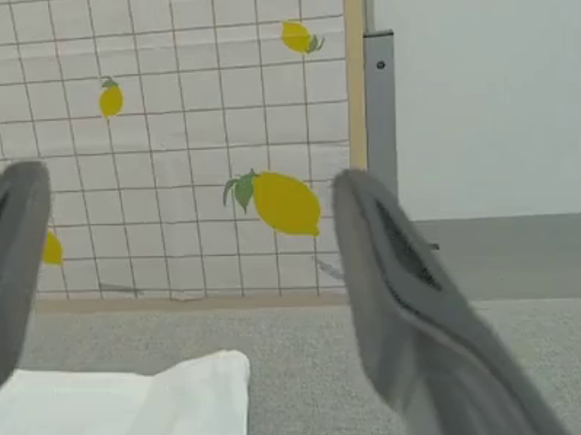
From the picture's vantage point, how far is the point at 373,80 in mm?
1043

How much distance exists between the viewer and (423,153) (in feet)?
3.679

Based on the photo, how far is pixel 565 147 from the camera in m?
1.116

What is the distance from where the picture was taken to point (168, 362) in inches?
15.34

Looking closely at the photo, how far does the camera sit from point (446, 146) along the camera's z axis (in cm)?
111.5

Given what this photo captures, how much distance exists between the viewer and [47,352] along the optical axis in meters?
0.404

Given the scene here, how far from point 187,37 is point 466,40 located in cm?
42.2

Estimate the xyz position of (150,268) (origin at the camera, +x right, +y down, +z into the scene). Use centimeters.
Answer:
(-19.2, 7.1, 98.5)

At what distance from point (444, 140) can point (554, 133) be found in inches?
5.94

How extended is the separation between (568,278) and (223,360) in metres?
0.912

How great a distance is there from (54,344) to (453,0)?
2.619ft

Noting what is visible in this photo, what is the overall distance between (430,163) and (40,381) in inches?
33.30

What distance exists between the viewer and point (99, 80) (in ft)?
2.831

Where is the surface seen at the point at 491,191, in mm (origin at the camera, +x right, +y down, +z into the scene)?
(296, -43, 1148)

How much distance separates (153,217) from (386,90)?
383mm

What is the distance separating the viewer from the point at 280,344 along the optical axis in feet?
1.340

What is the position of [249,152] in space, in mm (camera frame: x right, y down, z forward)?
(-51, -82, 905)

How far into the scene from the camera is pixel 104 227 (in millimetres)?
957
